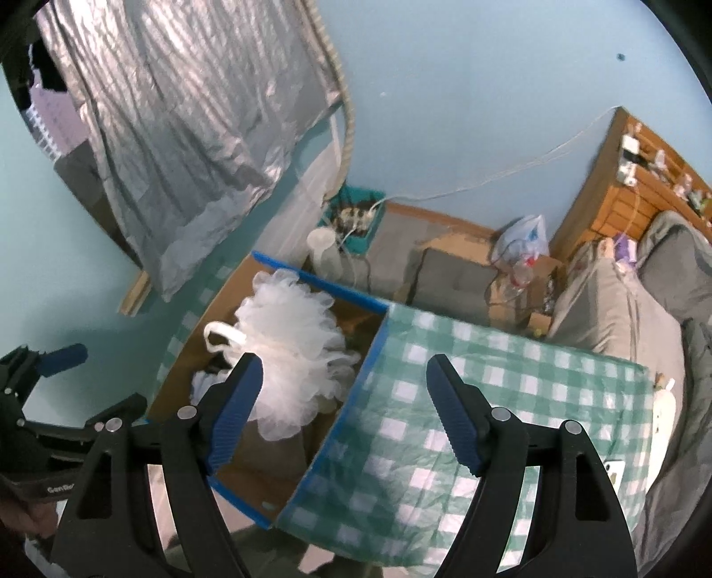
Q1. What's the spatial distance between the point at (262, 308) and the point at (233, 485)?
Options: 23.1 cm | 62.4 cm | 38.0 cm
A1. 23.1 cm

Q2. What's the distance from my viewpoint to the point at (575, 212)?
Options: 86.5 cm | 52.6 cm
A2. 86.5 cm

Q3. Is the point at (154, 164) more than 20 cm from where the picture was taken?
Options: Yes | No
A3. Yes

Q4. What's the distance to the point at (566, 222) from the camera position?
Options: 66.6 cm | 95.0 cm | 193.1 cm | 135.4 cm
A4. 95.0 cm

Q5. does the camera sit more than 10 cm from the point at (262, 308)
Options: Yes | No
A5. Yes

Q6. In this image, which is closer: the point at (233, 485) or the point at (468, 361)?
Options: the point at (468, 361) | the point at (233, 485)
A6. the point at (233, 485)

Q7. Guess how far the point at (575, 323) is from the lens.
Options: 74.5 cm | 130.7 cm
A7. 74.5 cm

